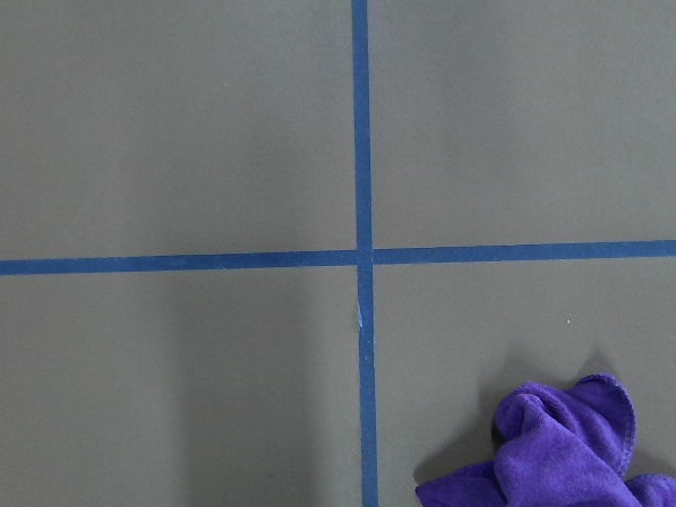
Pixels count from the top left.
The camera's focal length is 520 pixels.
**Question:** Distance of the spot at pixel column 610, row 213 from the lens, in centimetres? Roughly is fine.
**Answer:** Maybe 32 centimeters.

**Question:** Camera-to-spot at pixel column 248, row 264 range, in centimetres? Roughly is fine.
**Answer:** 34 centimeters.

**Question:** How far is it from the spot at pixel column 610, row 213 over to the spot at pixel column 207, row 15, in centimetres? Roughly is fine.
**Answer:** It's about 28 centimeters.

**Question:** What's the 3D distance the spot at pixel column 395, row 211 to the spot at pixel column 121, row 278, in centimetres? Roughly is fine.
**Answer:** The distance is about 18 centimeters.

